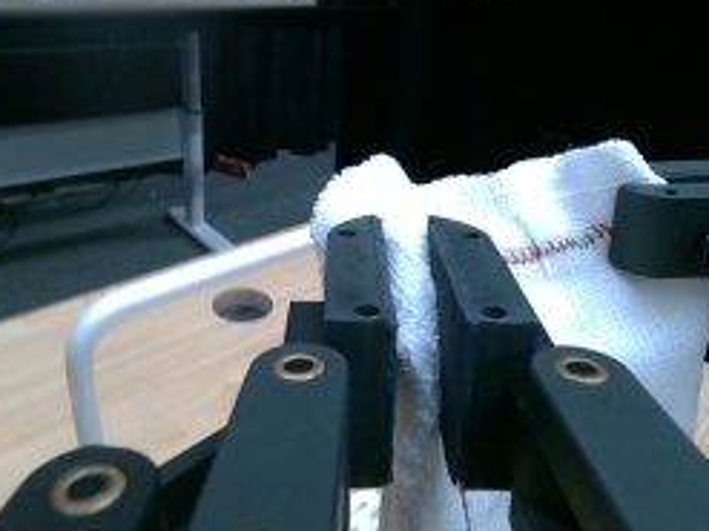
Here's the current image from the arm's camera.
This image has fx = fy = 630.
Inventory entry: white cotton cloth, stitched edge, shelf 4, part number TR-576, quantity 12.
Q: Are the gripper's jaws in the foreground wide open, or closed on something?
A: The gripper is closed on a piece of white cloth.
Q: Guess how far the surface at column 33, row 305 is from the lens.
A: Maybe 1.53m.
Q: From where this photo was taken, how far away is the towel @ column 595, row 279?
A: It's 0.16m away.
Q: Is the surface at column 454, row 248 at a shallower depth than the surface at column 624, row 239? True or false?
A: True.
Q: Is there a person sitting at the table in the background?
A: No, nobody's there.
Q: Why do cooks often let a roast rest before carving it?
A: Resting helps the meat hold on to its juices when it's sliced.
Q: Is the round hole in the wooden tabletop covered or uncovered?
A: Uncovered
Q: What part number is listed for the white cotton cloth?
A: TR-576
